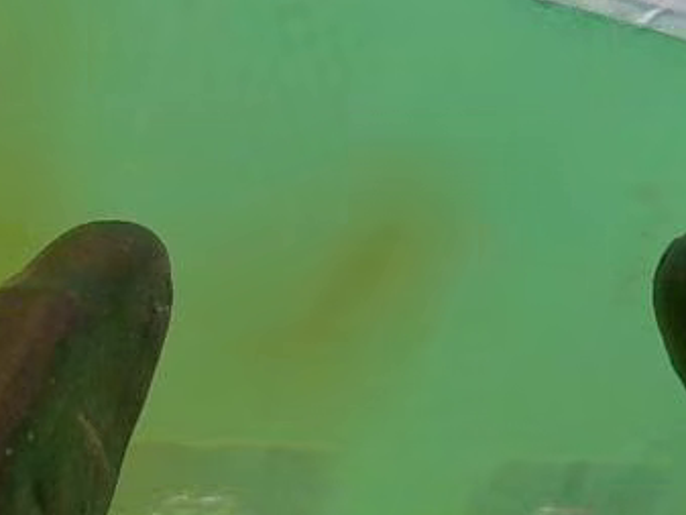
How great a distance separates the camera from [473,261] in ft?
0.58

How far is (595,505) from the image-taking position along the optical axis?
220mm

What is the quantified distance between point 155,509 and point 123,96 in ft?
0.31

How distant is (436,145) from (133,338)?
0.09 meters

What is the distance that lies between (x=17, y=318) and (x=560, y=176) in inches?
5.01

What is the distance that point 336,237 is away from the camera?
168 mm

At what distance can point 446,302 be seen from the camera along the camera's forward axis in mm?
181

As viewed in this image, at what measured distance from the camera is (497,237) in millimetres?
176

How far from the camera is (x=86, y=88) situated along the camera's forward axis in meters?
0.14

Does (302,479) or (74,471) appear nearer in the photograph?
(74,471)

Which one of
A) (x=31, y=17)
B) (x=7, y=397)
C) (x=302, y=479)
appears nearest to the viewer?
(x=7, y=397)

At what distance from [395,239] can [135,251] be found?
0.09m

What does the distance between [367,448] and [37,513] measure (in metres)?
0.13

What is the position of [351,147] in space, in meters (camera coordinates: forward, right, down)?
(0.160, 0.002, -0.021)

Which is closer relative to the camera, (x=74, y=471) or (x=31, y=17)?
(x=74, y=471)

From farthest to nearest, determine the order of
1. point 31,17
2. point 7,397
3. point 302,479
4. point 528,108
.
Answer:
point 302,479, point 528,108, point 31,17, point 7,397

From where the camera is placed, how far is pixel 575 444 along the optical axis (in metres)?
0.21

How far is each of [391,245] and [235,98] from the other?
45 millimetres

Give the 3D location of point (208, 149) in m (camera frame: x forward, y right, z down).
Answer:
(0.153, -0.025, -0.020)

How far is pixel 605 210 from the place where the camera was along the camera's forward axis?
0.589 feet

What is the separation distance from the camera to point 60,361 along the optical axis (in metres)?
0.07

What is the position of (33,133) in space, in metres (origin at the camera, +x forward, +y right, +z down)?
(0.145, -0.054, -0.022)

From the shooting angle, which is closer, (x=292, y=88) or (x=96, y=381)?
(x=96, y=381)
